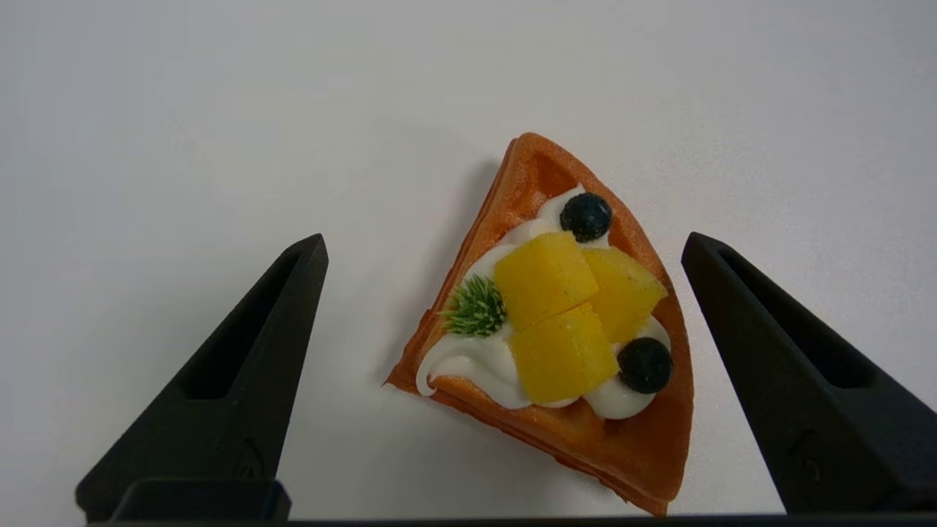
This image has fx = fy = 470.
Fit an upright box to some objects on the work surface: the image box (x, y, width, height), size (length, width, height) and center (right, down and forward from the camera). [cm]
waffle slice with fruit: [387, 133, 306, 382], [8.1, 8.1, 5.2], [3.1, 1.6, 13.5] cm

